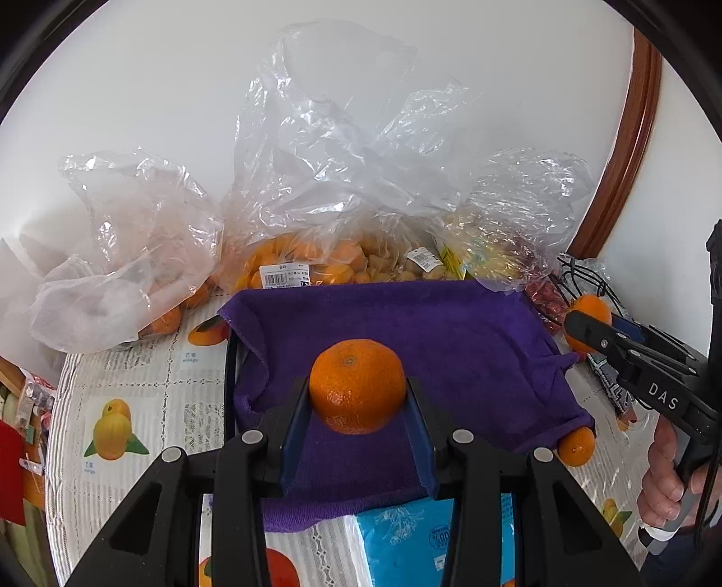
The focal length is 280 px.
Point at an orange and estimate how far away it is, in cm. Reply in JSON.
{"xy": [357, 382], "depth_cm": 10.1}
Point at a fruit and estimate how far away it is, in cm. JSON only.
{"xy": [590, 304], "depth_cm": 14.5}
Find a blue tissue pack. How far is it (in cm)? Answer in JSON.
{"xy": [404, 538], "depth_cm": 11.6}
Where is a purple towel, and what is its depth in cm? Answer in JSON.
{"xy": [482, 357], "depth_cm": 28.0}
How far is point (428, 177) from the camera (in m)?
0.214
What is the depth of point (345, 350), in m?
0.114
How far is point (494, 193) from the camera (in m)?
0.196
